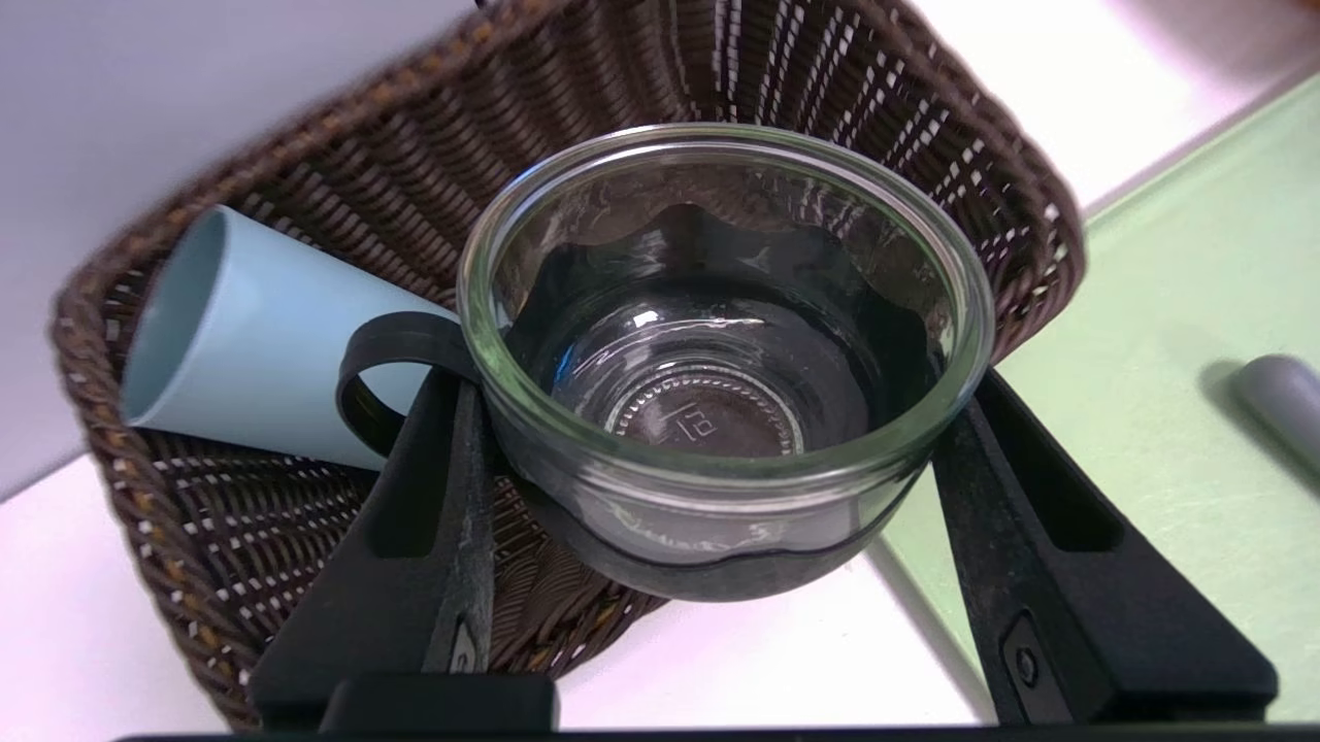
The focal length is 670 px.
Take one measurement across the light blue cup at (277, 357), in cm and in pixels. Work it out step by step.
True span ≈ 6.8 cm
Edge pixels: (237, 444), (326, 254)
Apparent span = √((326 - 237)² + (444 - 254)²) = 210 px
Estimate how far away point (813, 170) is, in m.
0.128
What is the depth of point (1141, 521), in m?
0.265
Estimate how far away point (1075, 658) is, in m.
0.071
